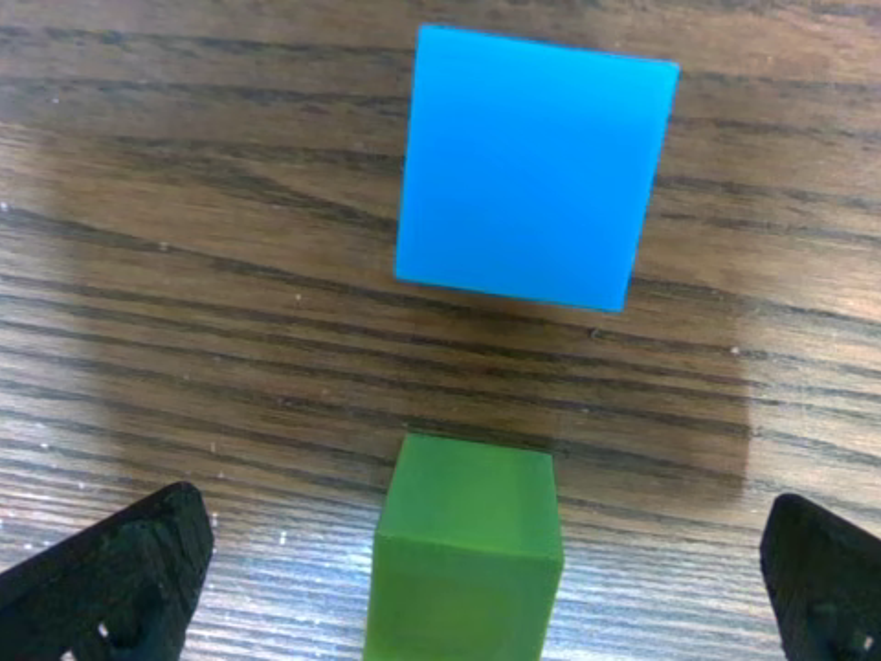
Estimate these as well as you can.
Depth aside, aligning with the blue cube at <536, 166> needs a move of 0.2 in to the right and 2.3 in up.
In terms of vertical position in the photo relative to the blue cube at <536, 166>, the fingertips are further down.
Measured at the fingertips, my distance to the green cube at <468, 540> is 0.8 in.
